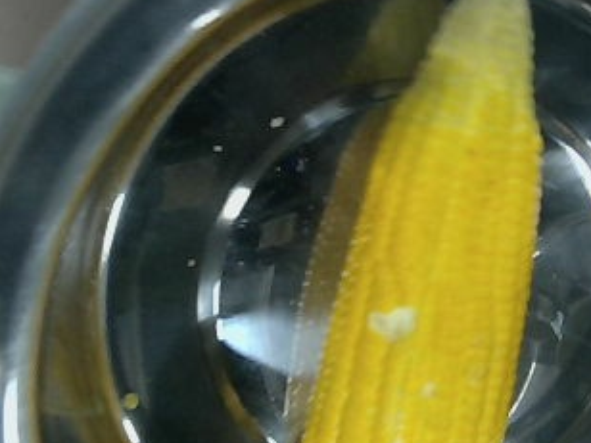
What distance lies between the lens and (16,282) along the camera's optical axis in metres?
0.171

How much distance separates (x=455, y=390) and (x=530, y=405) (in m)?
0.090

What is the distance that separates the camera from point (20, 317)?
17.3 cm

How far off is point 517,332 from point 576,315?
0.075 metres

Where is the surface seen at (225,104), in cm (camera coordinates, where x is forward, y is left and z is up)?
(26.2, 2.1, 3.5)

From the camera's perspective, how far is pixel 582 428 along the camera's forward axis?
0.304 m

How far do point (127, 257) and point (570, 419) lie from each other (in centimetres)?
15.8

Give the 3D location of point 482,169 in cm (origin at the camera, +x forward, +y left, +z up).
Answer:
(22.3, -4.7, 1.3)

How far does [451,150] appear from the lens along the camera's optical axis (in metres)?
0.222

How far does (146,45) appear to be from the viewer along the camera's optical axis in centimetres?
16.6

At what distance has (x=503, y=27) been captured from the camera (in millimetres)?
226

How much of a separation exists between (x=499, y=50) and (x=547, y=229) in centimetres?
9.0

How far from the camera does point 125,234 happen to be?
0.262m

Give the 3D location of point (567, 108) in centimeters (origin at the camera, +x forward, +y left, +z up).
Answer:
(28.8, -8.8, 3.7)

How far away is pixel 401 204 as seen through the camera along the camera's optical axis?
0.222 metres

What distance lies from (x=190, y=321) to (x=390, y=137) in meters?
0.092

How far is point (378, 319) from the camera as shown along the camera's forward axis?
220mm
